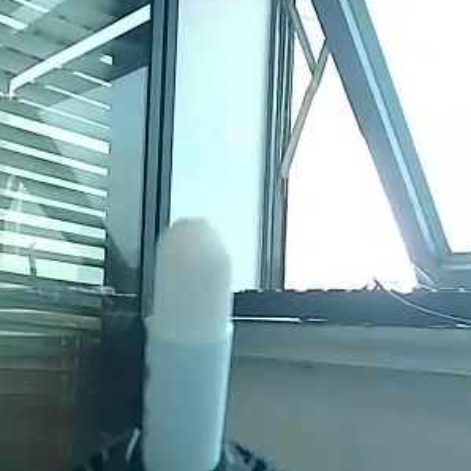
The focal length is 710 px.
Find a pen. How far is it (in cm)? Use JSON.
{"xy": [177, 462], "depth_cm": 12.1}
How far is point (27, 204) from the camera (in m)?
0.702
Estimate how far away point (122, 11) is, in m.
0.748
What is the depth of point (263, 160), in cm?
80.1
